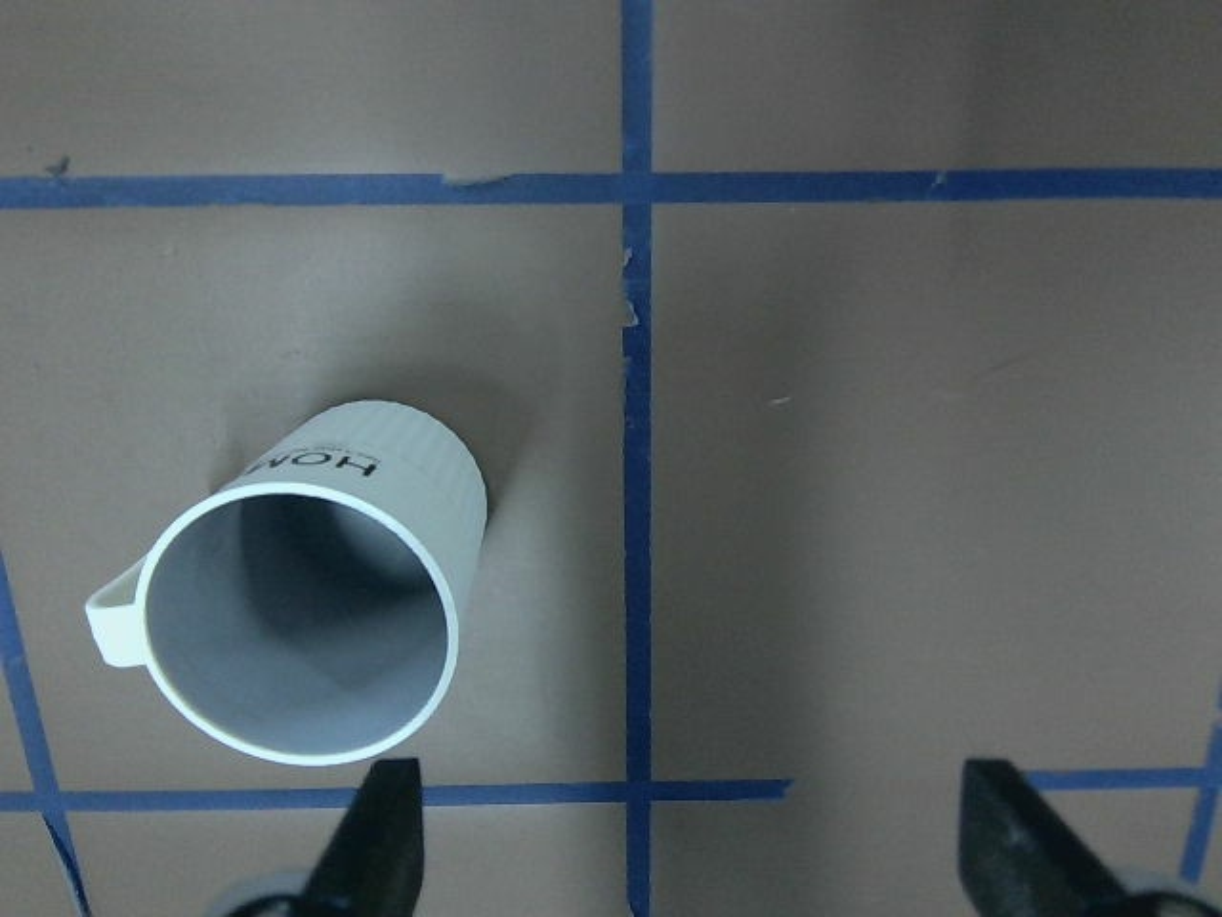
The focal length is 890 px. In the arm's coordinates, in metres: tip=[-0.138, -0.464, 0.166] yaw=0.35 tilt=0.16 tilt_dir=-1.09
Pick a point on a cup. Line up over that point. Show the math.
Cup: pixel (291, 612)
Going straight down, the gripper lands at: (642, 493)
Error right in the image ≈ -0.121 m
Error up in the image ≈ -0.028 m
Image right, in the arm's axes = (cos(yaw), sin(yaw)) = (cos(0.35), sin(0.35)) = (0.939, 0.343)
Image up, in the arm's axes = (-sin(yaw), cos(yaw)) = (-0.343, 0.939)
Move = error right · image right + error up · image up = -0.121 · (0.939, 0.343) + (-0.028) · (-0.343, 0.939) = (-0.104, -0.068) m
New position = tip + move = (-0.138, -0.464) + (-0.104, -0.068) = (-0.242, -0.532) m
Distance to move = √((-0.104)² + (-0.068)²) = 0.124 m
Already lined up (within 0.02 m)? 0.124 ≥ 0.02, so no
